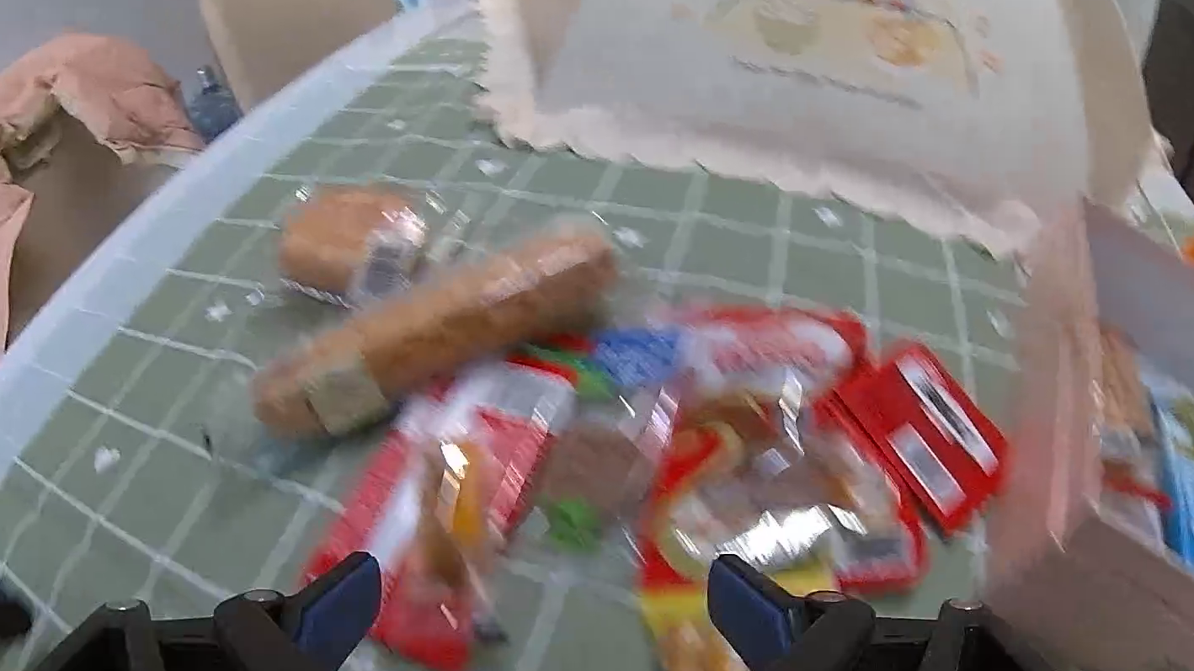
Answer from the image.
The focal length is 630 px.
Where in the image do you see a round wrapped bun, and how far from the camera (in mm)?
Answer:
(353, 246), 267mm
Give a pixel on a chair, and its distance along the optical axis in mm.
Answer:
(281, 6), 796mm
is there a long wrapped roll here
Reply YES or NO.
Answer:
YES
